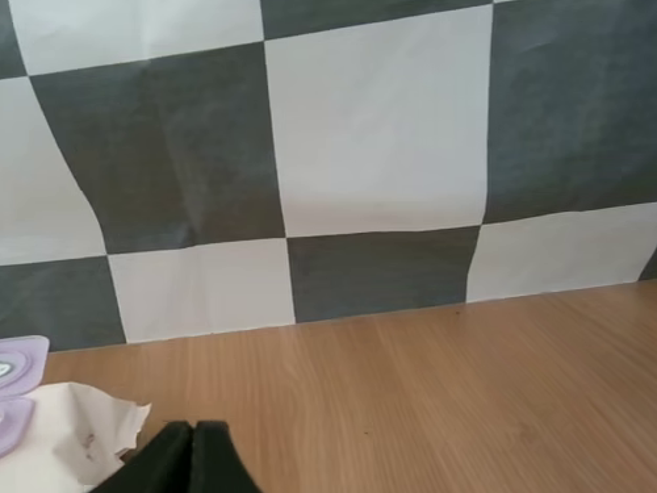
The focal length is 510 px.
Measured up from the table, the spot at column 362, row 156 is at 15 centimetres.
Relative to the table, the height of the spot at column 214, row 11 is 26 centimetres.
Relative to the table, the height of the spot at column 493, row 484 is 0 centimetres.
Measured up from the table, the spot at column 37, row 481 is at 7 centimetres.
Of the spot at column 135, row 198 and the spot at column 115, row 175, the spot at column 115, row 175 is higher.
